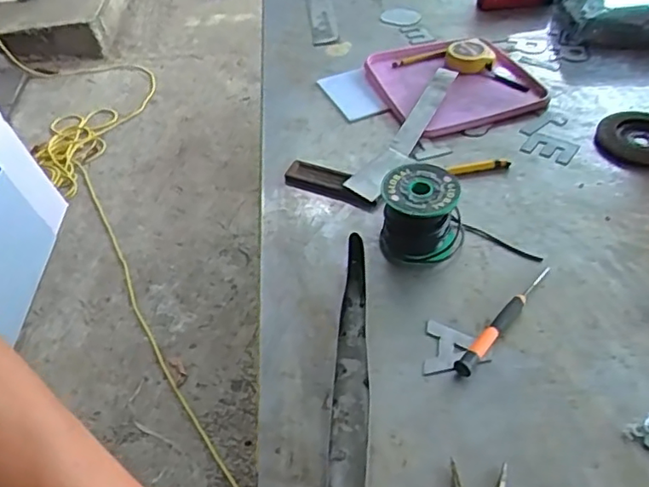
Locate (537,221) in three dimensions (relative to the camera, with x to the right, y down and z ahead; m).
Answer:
(0.214, -0.022, 0.599)

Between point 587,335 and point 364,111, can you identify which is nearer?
point 587,335

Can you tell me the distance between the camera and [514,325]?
50.2 cm

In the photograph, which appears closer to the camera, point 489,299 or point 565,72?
point 489,299

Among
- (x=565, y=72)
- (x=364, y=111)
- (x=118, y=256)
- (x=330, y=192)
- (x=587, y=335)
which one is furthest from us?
(x=118, y=256)

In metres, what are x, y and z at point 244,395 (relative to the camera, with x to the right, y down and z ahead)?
(-0.181, 0.341, 1.334)

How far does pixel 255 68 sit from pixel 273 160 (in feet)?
5.514

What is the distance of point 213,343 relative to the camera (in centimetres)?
145.1

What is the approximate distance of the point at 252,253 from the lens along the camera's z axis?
64.23 inches

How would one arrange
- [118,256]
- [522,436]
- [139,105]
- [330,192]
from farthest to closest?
[139,105] → [118,256] → [330,192] → [522,436]

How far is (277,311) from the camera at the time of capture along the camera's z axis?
52.6cm

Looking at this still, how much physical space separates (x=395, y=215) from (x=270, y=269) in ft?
0.415

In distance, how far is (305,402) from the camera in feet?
1.527

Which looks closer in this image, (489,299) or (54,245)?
(489,299)

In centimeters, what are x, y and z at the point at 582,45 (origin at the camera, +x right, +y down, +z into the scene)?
(36.3, -27.9, 83.8)

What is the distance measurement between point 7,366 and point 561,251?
1.540 feet

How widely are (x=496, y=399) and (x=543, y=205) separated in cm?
24.4

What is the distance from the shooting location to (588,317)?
50.4 cm

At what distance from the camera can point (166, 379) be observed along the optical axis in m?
1.372

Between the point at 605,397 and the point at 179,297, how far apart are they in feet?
4.101

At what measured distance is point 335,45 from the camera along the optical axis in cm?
85.2

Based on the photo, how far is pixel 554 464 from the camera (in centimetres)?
41.7

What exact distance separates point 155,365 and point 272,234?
908mm
